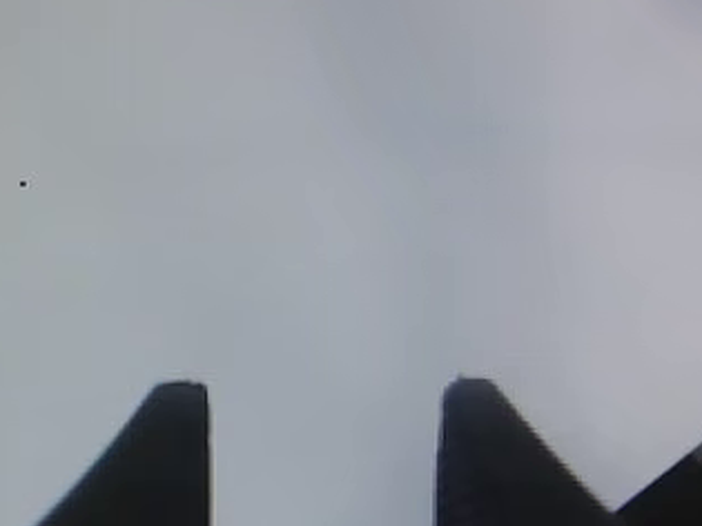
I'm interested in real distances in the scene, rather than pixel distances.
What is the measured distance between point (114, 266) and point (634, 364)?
0.568ft

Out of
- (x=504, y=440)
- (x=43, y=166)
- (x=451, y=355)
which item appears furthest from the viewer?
(x=451, y=355)

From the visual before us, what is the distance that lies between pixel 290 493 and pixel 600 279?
0.123 m

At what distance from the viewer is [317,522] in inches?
13.83

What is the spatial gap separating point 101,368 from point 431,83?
13.9 centimetres

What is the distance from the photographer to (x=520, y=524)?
0.090m

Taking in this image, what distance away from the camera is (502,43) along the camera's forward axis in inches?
14.32

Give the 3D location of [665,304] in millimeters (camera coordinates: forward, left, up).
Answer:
(375, -105, -13)

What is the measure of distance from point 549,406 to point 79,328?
6.03 inches

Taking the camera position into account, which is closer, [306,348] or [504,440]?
[504,440]

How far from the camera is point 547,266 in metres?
0.367

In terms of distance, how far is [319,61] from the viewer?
13.83 inches

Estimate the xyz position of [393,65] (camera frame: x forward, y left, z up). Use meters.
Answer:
(0.356, -0.014, 0.065)

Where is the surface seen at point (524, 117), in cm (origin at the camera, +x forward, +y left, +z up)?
(36.5, -5.8, 4.9)

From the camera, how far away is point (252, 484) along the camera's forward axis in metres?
0.347

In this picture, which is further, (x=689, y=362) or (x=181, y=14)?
(x=689, y=362)

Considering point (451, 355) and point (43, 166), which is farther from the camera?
point (451, 355)

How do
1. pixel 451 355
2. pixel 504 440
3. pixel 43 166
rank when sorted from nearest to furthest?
1. pixel 504 440
2. pixel 43 166
3. pixel 451 355

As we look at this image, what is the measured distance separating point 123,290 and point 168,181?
37 millimetres

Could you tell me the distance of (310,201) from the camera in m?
0.351

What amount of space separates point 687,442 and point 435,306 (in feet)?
0.316

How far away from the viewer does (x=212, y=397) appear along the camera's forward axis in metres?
0.345

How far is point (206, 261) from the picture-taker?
1.129ft
